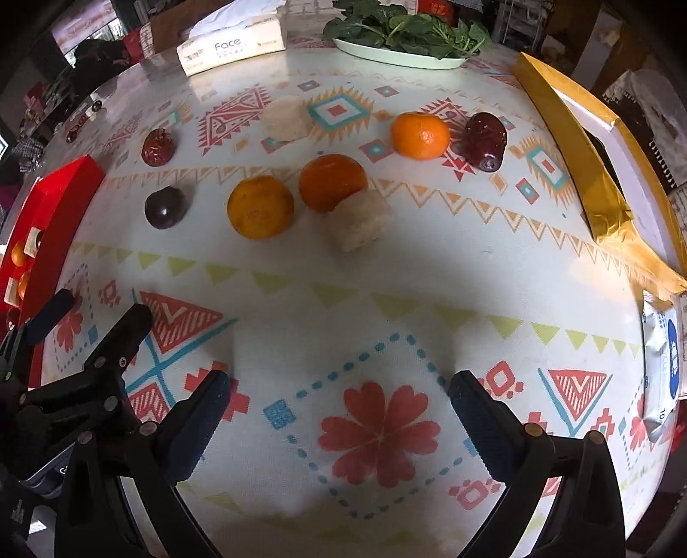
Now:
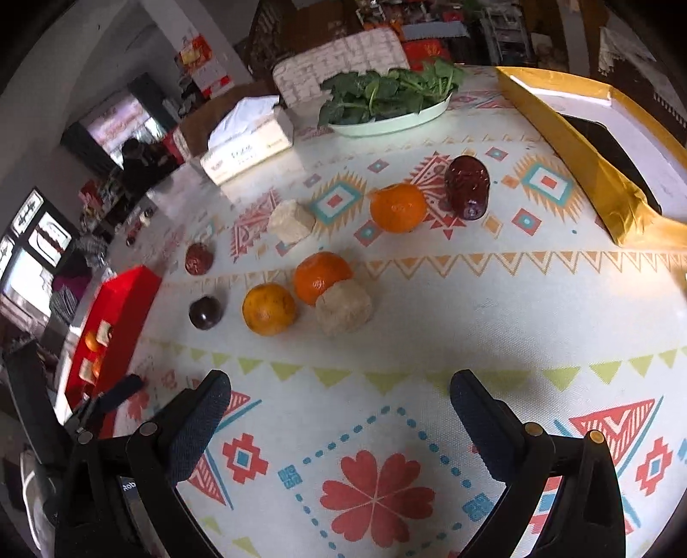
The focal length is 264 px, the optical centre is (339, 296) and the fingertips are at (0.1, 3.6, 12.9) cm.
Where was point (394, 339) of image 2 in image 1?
[405, 264]
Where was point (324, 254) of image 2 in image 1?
[344, 157]
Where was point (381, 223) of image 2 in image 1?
[397, 145]
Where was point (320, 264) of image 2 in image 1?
[343, 167]
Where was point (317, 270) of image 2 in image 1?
[339, 172]
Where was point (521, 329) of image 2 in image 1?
[517, 282]
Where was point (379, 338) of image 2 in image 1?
[390, 260]
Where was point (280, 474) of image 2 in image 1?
[266, 412]
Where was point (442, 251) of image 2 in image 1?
[453, 190]
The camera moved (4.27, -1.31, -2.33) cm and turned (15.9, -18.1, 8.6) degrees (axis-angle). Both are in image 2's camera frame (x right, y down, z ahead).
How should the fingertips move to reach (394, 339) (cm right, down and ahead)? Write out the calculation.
Same point in image 1: (405, 264)
Lens distortion: small
Without the rotation = (405, 264) rotated by (-15.9, 18.1, -8.6) degrees = (504, 321)
Disparity in x = 504 - 394 = 110 px
Pixels from centre = 504 - 339 = 165 px
Depth = (focal length * move right - pixels from centre * move ahead) / disparity = (264 * 4.27 - 165 * (-2.33)) / 110 = (1127.28 - (-384.45)) / 110 = 1511.73 / 110 = 13.7 cm
Right of the camera = (x - centre x) * depth / focal length = (394 - 339) * 13.7 / 264 = 2.9 cm
Down from the camera = (y - centre y) * depth / focal length = (339 - 296) * 13.7 / 264 = 2.2 cm
From the fingertips = (right, down, depth) - fingertips = (2.9, 2.2, 13.7) - (0.1, 3.6, 12.9) = (2.8, -1.4, 0.8) cm
Would closing now pinch that exact spot? maybe
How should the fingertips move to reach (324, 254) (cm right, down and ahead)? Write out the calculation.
Same point in image 1: (344, 157)
Lens distortion: significant, but it mostly cancels in the depth
Without the rotation = (344, 157) rotated by (-15.9, 18.1, -8.6) degrees = (411, 232)
Disparity in x = 411 - 324 = 87 px
Pixels from centre = 411 - 339 = 72 px
Depth = (focal length * move right - pixels from centre * move ahead) / disparity = (264 * 4.27 - 72 * (-2.33)) / 87 = (1127.28 - (-167.76)) / 87 = 1295.04 / 87 = 14.9 cm
Right of the camera = (x - centre x) * depth / focal length = (324 - 339) * 14.9 / 264 = -0.8 cm
Down from the camera = (y - centre y) * depth / focal length = (254 - 296) * 14.9 / 264 = -2.4 cm
From the fingertips = (right, down, depth) - fingertips = (-0.8, -2.4, 14.9) - (0.1, 3.6, 12.9) = (-0.9, -6.0, 2.0) cm
Would closing now pinch that exact spot? no
